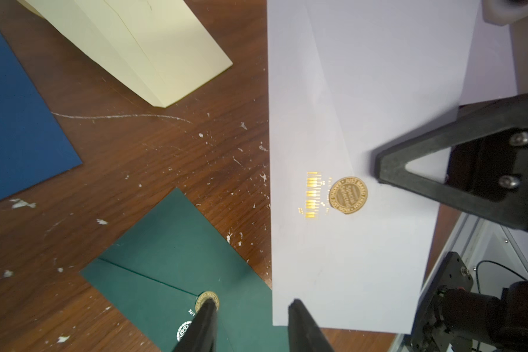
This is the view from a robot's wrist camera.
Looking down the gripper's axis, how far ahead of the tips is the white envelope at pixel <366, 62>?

Along the tool axis, the white envelope at pixel <366, 62> sits beyond the tool tip by 58 mm.

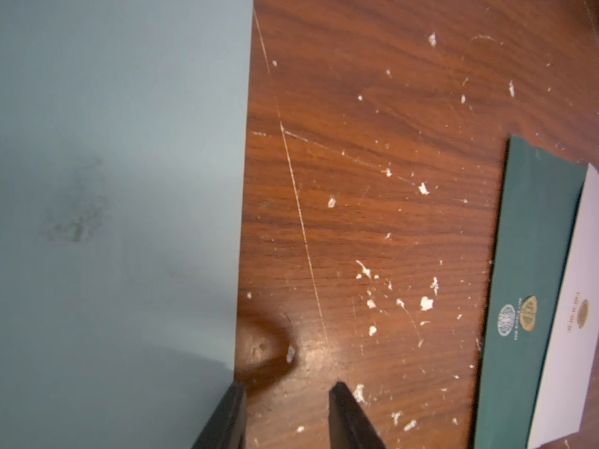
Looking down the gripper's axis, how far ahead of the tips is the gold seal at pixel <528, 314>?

Along the tool axis, the gold seal at pixel <528, 314> sits beyond the tool tip by 79 mm.

